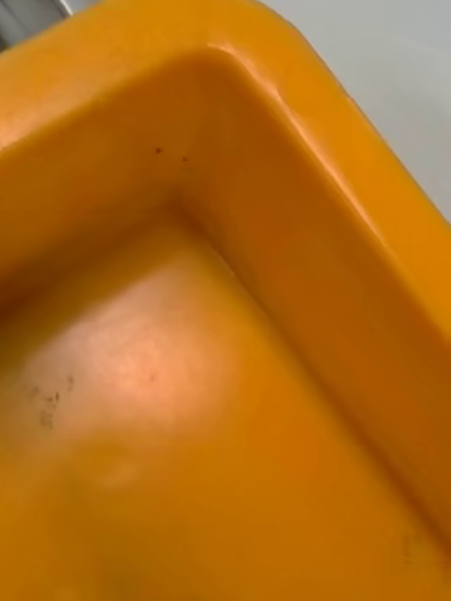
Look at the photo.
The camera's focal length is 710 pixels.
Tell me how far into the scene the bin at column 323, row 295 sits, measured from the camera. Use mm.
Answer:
Depth: 160 mm.
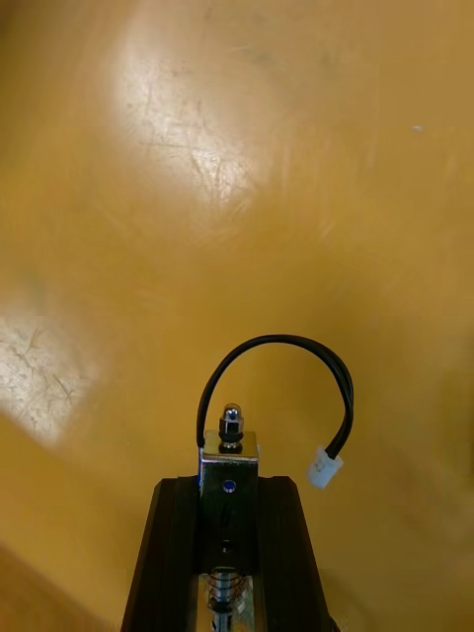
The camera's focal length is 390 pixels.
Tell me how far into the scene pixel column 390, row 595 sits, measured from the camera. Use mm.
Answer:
Depth: 139 mm.
